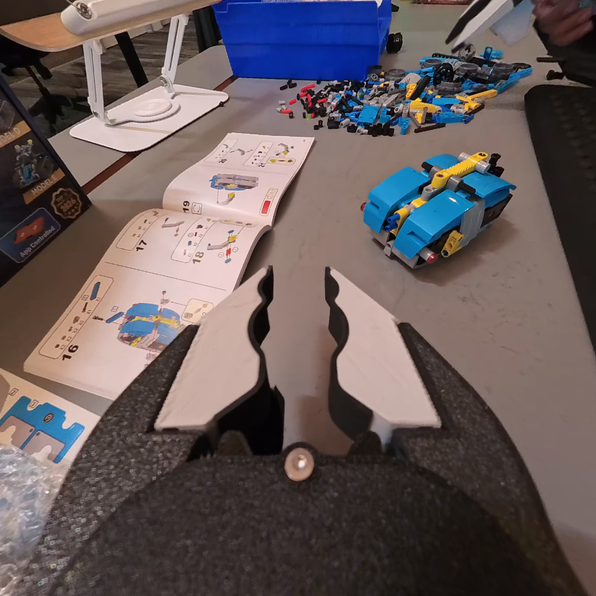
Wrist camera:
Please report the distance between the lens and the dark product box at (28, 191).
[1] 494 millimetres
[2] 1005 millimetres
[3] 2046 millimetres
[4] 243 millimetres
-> 4
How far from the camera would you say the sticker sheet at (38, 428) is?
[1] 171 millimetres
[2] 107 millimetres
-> 1
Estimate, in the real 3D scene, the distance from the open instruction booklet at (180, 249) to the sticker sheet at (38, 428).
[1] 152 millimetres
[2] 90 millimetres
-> 1
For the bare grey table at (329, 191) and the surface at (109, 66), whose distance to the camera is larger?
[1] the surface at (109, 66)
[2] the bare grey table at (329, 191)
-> 1
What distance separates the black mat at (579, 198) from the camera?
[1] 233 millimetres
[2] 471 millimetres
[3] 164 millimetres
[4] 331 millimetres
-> 1
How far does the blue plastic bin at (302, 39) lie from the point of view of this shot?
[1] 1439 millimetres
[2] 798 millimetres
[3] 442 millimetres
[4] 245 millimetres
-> 3
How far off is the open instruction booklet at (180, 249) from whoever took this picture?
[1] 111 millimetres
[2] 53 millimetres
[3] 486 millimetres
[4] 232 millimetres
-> 4
